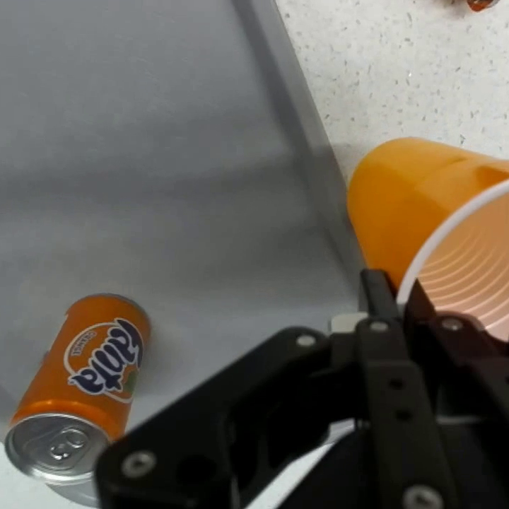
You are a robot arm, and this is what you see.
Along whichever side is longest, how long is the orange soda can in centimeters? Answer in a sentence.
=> From one end to the other, the orange soda can is roughly 11.5 cm.
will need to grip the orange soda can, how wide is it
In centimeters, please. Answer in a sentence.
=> The orange soda can has a width of 5.5 cm.
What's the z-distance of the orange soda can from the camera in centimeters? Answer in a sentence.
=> The range from the camera to the orange soda can is 27.0 cm.
